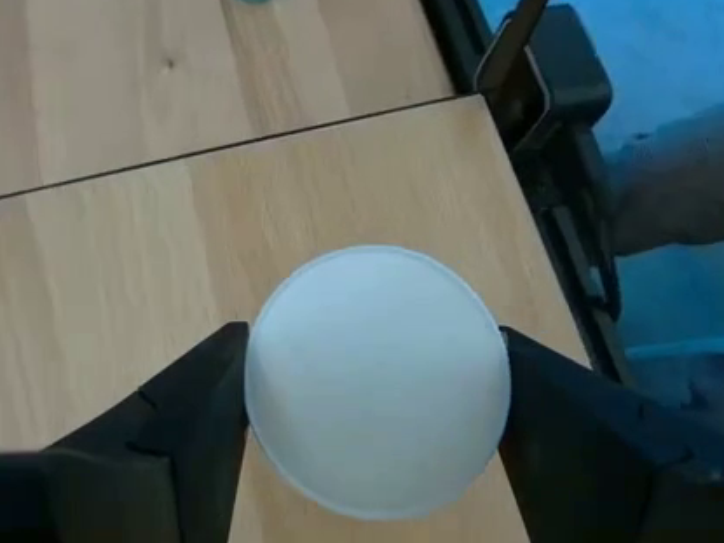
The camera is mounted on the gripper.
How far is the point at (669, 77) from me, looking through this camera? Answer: 1222 millimeters.
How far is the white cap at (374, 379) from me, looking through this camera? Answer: 95 millimeters.
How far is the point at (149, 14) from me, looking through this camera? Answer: 269 millimeters.
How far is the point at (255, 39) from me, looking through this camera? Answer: 269 millimeters.
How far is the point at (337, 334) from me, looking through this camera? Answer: 97 millimeters.
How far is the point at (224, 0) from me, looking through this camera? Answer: 275 millimeters.
